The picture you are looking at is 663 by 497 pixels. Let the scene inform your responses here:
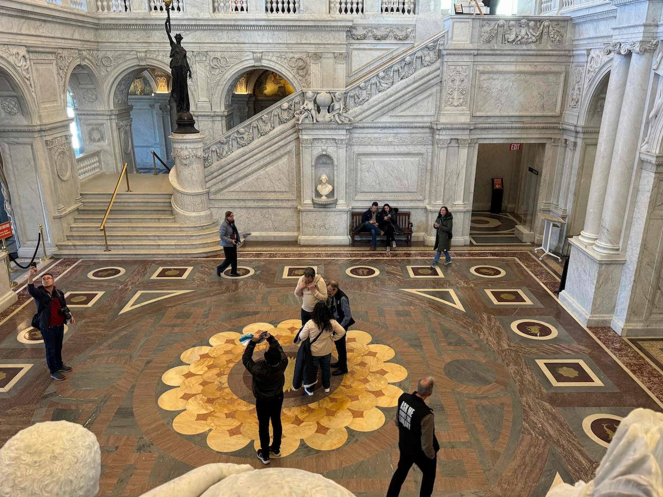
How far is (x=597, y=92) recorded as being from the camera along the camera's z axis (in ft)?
39.9

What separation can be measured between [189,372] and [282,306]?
105 inches

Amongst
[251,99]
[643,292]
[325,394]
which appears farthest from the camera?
[251,99]

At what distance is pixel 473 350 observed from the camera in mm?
8775

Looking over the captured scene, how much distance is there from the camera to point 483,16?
12714mm

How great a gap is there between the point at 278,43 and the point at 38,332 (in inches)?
433

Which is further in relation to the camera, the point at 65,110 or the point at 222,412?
the point at 65,110

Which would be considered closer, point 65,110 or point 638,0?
point 638,0

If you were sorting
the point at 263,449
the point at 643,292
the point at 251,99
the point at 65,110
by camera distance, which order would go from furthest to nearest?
the point at 251,99 > the point at 65,110 > the point at 643,292 > the point at 263,449

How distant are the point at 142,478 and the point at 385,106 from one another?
10442 mm

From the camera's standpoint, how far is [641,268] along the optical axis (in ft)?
30.1

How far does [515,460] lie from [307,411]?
274 cm

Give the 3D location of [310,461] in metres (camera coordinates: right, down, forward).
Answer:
(-0.26, 2.58, 6.26)

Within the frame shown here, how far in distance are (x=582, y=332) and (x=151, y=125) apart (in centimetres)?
2039

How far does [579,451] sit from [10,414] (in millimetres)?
7562

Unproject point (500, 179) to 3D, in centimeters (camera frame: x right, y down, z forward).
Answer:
(584, -236, 1794)

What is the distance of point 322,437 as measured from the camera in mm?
6673

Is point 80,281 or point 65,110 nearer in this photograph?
point 80,281

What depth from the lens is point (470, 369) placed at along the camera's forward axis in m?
8.23

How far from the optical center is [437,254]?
12491mm

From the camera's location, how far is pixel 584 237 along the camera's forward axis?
402 inches

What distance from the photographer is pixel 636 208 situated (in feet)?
30.0

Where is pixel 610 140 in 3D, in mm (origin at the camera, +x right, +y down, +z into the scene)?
(5177, -2002, 9621)
